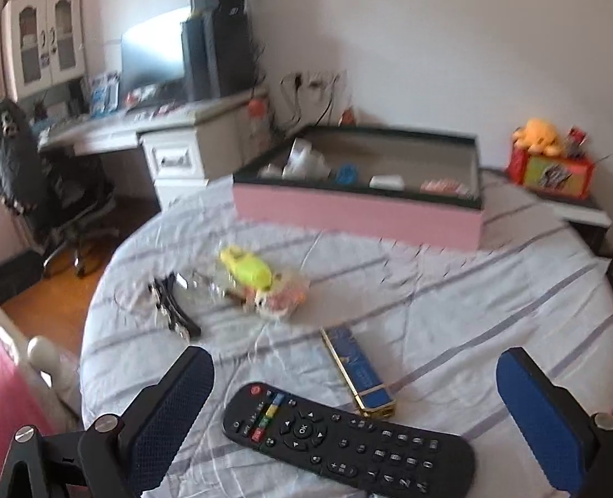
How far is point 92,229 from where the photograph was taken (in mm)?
1876

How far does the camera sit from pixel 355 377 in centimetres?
20.1

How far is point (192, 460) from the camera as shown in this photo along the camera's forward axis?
17.0 cm

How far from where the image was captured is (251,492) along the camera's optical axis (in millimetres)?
152

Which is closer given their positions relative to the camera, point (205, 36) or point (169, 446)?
point (169, 446)

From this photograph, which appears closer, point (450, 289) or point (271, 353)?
point (271, 353)

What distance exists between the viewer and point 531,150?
99.8 cm

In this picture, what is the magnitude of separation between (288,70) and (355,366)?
4.815 feet

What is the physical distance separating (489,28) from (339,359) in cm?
137.9

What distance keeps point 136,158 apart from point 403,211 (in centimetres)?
220.1

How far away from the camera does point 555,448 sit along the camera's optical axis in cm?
5.6

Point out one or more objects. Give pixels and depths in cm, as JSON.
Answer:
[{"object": "black plastic remote control", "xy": [348, 451], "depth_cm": 15.8}, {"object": "pink cardboard box", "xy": [359, 212], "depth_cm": 34.4}]

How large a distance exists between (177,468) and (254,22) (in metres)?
1.634

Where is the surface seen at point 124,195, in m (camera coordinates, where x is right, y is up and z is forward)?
(-1.390, 0.398, 2.306)

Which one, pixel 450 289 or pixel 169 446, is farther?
pixel 450 289

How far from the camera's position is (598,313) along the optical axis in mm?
213

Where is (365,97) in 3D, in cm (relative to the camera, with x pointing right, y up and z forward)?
(23.4, 64.3, 133.6)

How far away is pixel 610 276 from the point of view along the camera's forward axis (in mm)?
1129
